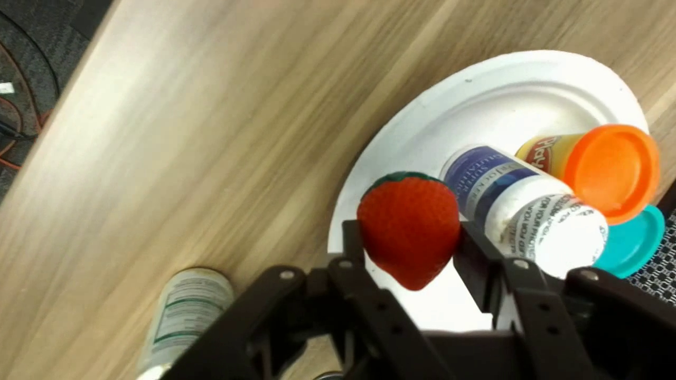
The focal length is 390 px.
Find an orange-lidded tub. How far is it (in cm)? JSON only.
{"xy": [612, 171], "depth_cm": 19.7}
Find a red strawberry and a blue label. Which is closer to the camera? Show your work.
Red strawberry: pixel (409, 224), depth ≈ 14.9 cm
Blue label: pixel (480, 177), depth ≈ 20.1 cm
Compare the depths: 14.9 < 20.1
Closer to the camera: red strawberry
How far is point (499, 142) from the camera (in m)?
0.236
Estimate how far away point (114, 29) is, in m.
0.175
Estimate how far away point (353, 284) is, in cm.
11.3
